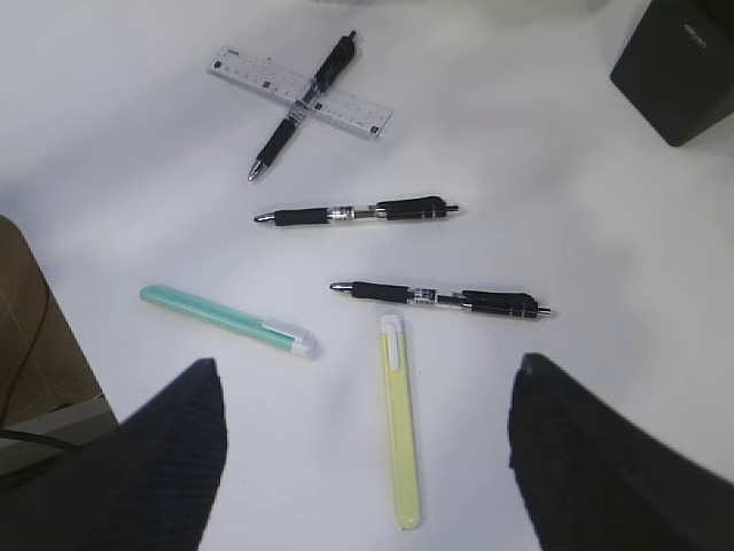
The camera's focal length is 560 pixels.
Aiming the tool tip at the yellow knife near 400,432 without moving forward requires 2.6 centimetres right and 17.5 centimetres down.
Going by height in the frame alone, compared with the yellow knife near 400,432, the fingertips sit higher.
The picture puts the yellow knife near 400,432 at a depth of 35.3 centimetres.
